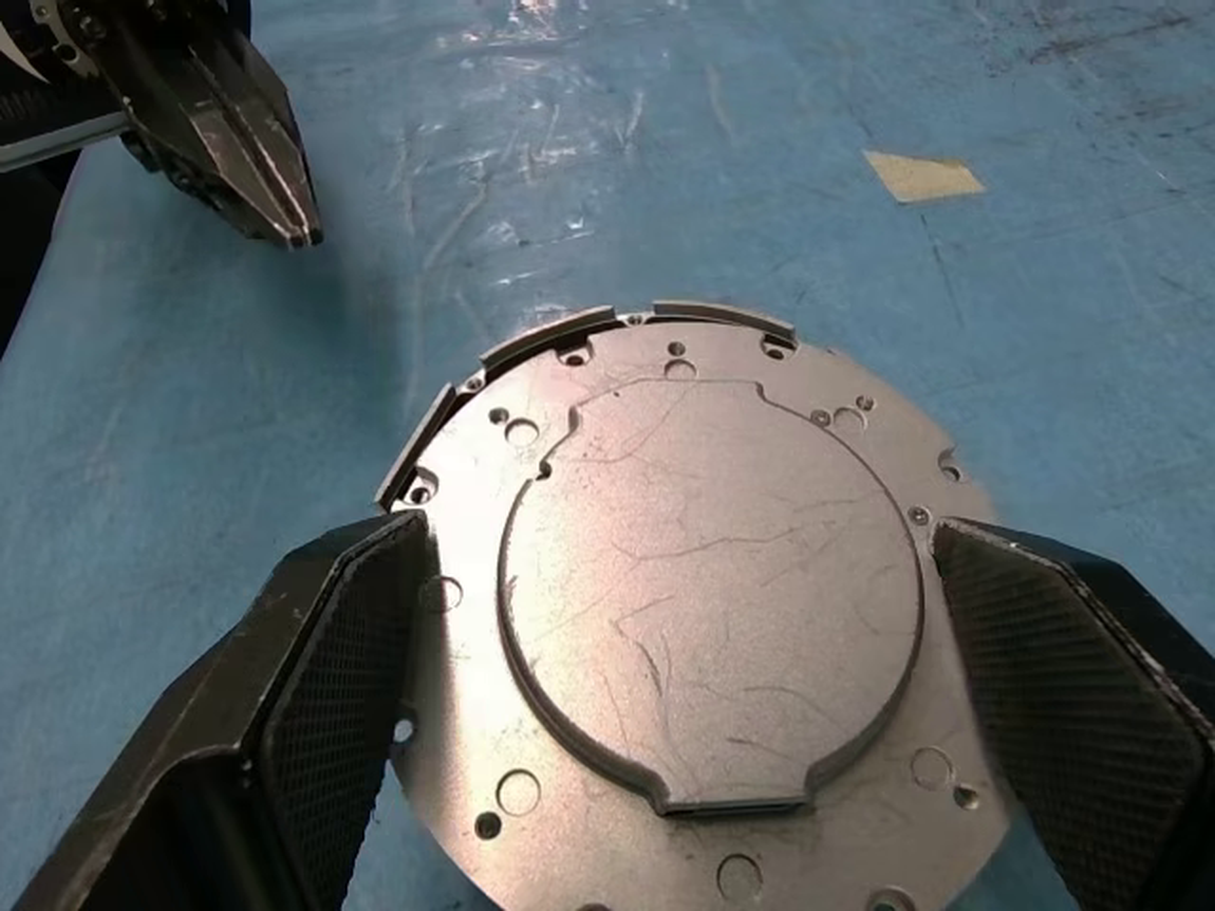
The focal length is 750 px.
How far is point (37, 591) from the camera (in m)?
0.17
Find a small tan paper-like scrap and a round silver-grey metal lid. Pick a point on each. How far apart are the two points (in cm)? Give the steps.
Small tan paper-like scrap: at (914, 179), depth ≈ 21.5 cm
Round silver-grey metal lid: at (686, 697), depth ≈ 8.3 cm
Difference in the image plane ≈ 13.5 cm
Depth difference = 21.5 - 8.3 = 13.2 cm
Straight-line distance = sqrt(difference in the image plane^2 + depth difference^2) = sqrt(13.5^2 + 13.2^2) = 18.9 cm
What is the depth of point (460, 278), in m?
0.21
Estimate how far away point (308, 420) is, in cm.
18.9
